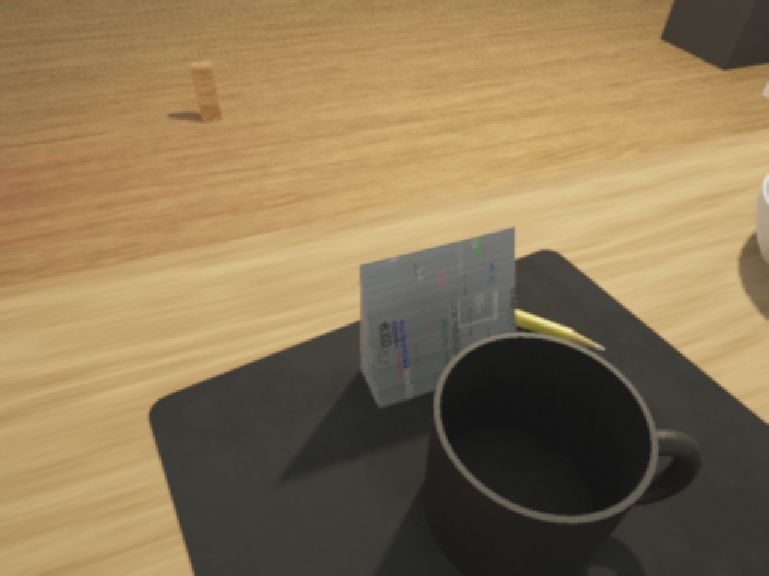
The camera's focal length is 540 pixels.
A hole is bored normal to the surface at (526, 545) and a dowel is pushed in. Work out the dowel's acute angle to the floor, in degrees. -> 1°.
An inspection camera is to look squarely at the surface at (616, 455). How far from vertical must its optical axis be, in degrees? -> 89°.
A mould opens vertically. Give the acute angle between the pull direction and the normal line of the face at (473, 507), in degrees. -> 90°.
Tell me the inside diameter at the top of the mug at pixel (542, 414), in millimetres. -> 75 millimetres.
